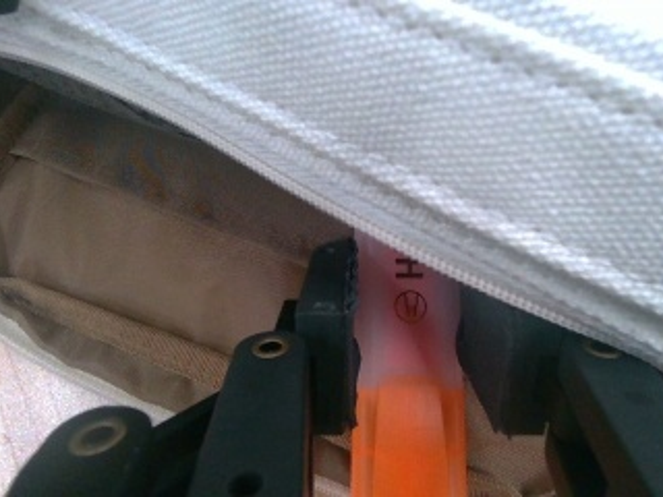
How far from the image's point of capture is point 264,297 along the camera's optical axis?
126 mm

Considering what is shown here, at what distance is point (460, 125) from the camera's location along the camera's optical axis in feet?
0.224

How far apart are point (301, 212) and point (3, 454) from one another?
9.9cm

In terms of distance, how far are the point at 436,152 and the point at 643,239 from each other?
0.114 ft

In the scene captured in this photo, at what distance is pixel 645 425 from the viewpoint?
48 mm

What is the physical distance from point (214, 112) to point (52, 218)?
0.083m

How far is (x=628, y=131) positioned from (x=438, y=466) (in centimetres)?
6.1

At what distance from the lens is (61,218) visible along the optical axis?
13.7 centimetres

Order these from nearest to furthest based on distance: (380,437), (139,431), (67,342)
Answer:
(139,431)
(380,437)
(67,342)

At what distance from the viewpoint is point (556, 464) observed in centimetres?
6.3

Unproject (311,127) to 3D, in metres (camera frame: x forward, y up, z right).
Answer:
(0.078, 0.021, -0.003)

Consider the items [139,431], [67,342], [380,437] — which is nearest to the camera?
[139,431]

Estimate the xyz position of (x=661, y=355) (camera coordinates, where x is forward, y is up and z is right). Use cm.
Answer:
(5.7, -1.5, 4.5)

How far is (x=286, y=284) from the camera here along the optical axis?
0.417ft

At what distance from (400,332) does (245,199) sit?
0.072 m

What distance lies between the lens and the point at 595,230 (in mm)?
60

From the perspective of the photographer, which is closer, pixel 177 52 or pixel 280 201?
pixel 177 52

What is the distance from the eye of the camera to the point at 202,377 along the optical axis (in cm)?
11.7

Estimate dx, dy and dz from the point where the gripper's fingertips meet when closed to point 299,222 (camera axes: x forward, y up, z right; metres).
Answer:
(0.023, 0.014, -0.027)

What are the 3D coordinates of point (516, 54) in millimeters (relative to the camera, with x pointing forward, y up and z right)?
(63, 28, 27)

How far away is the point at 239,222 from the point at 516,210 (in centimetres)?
9.2

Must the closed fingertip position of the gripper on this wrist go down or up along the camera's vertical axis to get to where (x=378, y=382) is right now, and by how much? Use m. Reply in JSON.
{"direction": "down", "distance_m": 0.018}

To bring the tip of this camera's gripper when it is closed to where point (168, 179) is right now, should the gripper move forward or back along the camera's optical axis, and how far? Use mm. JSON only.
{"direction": "forward", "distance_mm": 29}

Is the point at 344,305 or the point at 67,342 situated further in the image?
the point at 67,342

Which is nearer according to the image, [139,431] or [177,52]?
[139,431]

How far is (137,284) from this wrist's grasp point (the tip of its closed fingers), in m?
0.074

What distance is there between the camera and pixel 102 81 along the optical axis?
8.9cm
